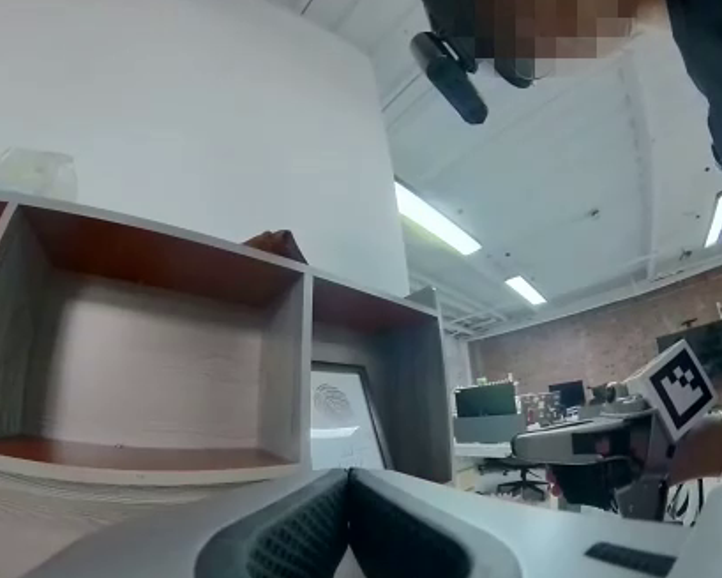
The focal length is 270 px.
Could you figure out which of point (x=256, y=398) and point (x=212, y=435) is farther away? Tell me briefly. Answer: Looks like point (x=256, y=398).
Compute the depth of point (x=316, y=299) in camera coordinates. Tell me briefly. Answer: It's 0.378 m away.
What's the z-distance of point (x=406, y=122) from the camera? Tell me briefly. Answer: Looks like 1.876 m.
